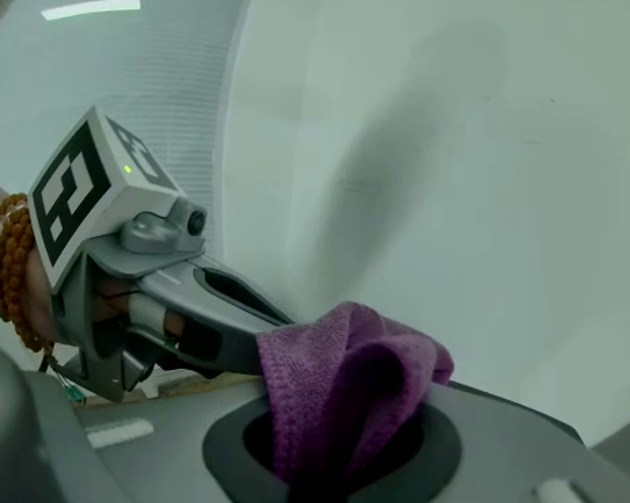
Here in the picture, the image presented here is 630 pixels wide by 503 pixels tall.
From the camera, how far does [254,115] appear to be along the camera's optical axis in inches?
25.46

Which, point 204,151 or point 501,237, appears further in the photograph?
point 204,151

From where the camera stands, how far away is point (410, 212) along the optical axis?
1.007 ft

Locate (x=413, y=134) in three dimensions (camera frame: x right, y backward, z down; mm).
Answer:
(149, -283, -189)

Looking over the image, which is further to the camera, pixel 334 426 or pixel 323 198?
pixel 323 198

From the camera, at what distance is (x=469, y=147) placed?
0.209 m

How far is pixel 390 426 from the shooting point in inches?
2.22

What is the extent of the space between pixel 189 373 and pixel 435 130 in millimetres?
1272

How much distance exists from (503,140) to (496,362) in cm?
28.0

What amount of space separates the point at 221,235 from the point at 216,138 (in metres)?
0.346

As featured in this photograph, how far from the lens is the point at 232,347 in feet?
0.316

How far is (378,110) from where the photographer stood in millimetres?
338

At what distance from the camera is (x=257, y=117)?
65.0cm

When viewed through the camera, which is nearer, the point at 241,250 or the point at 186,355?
the point at 186,355

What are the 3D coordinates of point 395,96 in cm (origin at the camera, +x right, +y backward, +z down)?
(13.0, -29.8, -27.2)

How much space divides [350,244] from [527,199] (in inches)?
13.29

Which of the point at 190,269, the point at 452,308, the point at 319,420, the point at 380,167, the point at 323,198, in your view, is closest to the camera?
the point at 319,420

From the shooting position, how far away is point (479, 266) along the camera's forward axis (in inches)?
8.26

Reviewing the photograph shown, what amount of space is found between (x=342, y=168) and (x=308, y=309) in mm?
449

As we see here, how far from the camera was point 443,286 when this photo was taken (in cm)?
25.9

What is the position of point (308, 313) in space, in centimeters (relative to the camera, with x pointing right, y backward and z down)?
(-2.3, -67.4, 20.9)

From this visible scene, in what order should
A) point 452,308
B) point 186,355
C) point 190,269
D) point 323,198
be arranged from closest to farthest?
point 186,355, point 190,269, point 452,308, point 323,198

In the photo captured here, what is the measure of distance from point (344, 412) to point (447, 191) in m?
0.289
